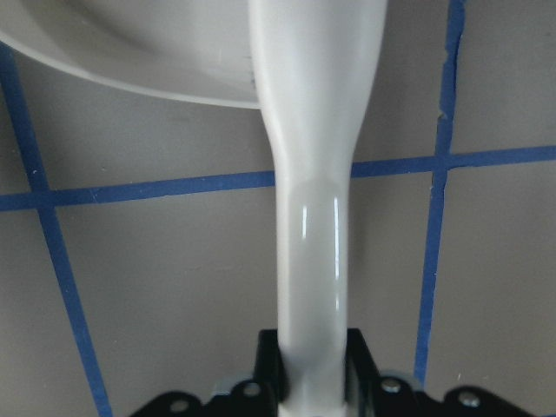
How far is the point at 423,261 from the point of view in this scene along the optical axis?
282mm

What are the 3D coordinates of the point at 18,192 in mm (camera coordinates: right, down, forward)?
(-152, -8, 229)

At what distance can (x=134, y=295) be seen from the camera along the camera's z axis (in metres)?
0.264

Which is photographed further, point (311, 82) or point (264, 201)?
point (264, 201)

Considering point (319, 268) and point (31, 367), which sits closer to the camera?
point (319, 268)

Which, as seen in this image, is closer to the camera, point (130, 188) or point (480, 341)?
point (130, 188)

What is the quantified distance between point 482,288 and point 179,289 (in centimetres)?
21.9

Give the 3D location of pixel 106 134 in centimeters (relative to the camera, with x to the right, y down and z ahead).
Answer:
(-9.8, -4.0, 22.3)

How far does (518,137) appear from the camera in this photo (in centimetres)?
25.5

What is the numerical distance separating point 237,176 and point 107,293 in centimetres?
11.6

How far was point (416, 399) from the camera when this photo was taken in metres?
0.108

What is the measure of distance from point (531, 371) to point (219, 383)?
0.261 m

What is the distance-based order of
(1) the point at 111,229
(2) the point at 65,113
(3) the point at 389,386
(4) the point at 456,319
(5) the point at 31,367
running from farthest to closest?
(4) the point at 456,319 > (5) the point at 31,367 > (1) the point at 111,229 > (2) the point at 65,113 > (3) the point at 389,386

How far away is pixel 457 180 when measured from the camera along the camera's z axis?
0.262 meters

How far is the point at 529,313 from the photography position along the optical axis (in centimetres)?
31.3

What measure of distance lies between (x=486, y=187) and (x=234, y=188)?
165 mm

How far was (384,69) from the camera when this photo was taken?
0.751 feet

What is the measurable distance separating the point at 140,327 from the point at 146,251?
0.193 ft

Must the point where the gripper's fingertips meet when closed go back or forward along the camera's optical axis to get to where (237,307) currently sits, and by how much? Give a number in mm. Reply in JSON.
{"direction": "forward", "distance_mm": 118}

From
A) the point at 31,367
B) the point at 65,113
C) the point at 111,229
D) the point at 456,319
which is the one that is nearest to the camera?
the point at 65,113

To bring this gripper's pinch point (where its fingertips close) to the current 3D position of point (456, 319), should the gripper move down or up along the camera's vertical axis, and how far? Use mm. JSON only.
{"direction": "down", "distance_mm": 27}

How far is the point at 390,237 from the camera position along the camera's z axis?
10.70 inches

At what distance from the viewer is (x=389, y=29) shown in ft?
0.725

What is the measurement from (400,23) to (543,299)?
0.782 feet

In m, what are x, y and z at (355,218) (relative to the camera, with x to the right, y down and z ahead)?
(0.048, 0.008, 0.263)

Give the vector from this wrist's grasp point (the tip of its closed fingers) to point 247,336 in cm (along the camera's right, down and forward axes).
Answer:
(-3.7, 3.4, 12.8)

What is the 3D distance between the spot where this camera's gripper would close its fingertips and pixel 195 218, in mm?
122
